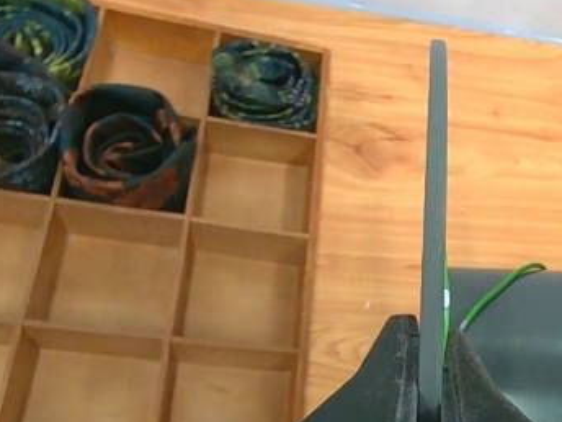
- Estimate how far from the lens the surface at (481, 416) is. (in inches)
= 3.5
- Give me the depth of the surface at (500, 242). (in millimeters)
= 577
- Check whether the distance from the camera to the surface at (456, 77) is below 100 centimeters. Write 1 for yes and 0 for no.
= 1
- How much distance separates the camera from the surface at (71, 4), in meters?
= 0.565
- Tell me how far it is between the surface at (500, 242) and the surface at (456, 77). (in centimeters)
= 17.3
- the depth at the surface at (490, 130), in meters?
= 0.632
